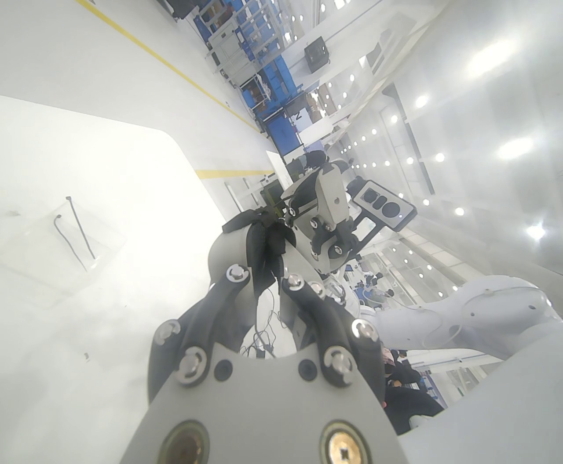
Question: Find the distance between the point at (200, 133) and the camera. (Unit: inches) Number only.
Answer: 95.1

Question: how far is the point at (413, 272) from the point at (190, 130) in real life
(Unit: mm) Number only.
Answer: 6646

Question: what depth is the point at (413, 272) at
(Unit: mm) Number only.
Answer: 5758

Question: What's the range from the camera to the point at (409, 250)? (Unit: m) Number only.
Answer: 6.192

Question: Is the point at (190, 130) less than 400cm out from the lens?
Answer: Yes.

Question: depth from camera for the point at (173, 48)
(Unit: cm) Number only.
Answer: 273.8

